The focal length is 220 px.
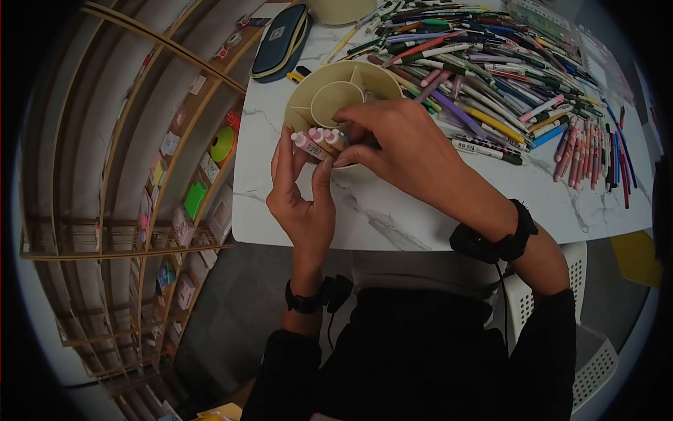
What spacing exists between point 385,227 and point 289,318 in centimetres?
20.3

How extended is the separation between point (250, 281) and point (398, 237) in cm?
133.0

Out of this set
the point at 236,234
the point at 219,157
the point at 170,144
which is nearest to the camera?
the point at 236,234

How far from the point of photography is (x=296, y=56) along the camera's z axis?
36.2 centimetres

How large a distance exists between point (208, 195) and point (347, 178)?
874 mm

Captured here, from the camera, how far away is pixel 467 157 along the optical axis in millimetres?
270

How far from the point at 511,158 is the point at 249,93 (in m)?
0.524

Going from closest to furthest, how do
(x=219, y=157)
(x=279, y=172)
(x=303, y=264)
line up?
1. (x=279, y=172)
2. (x=303, y=264)
3. (x=219, y=157)

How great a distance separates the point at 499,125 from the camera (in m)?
0.232

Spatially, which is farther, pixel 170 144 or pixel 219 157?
pixel 219 157

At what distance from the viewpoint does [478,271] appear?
396 mm

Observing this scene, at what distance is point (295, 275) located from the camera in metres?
0.270

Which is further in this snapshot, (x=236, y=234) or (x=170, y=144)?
(x=170, y=144)

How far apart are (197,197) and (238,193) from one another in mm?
756

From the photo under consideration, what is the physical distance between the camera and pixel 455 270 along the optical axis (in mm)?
415

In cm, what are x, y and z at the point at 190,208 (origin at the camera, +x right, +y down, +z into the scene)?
(-81.1, -0.8, 95.3)

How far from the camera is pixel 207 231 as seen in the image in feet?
4.270

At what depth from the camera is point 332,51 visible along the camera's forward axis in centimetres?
33.7

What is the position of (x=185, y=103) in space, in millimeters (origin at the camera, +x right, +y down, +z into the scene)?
(-655, -446, 645)

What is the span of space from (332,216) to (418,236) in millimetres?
134

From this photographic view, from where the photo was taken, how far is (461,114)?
9.83 inches

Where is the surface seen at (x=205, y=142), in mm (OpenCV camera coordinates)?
(-708, -355, 925)
